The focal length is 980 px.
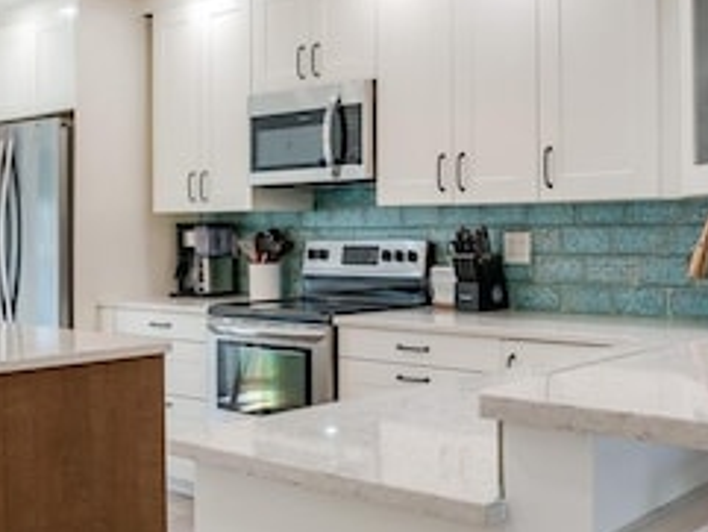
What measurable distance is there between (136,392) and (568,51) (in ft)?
5.97

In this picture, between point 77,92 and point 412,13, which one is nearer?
point 412,13

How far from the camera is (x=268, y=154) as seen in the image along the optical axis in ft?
14.7

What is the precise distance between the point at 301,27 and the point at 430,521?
11.3ft

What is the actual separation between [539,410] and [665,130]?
7.67ft

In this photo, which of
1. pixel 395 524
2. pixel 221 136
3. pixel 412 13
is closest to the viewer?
pixel 395 524

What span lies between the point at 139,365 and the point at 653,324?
170cm

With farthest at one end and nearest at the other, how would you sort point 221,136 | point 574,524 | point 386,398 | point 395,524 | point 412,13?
point 221,136 → point 412,13 → point 386,398 → point 395,524 → point 574,524

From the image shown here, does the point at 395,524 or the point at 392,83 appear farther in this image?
the point at 392,83

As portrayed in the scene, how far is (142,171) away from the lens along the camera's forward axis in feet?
17.2

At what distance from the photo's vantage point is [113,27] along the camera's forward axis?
5100mm

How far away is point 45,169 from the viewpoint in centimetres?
502

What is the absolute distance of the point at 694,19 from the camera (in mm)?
2996

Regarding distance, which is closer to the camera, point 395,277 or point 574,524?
point 574,524

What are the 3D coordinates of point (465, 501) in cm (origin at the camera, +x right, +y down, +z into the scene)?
(13, 27, 112)

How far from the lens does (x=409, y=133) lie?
391 centimetres

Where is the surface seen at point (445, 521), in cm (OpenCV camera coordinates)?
(11, 31, 119)

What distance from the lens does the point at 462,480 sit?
3.94 feet

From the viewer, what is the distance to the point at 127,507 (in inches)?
114

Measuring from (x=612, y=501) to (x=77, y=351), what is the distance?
193 centimetres

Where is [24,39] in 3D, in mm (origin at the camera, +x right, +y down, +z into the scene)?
(-1706, -1193, 5380)

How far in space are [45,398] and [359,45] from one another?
2058mm

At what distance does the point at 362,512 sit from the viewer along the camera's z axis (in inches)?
50.5
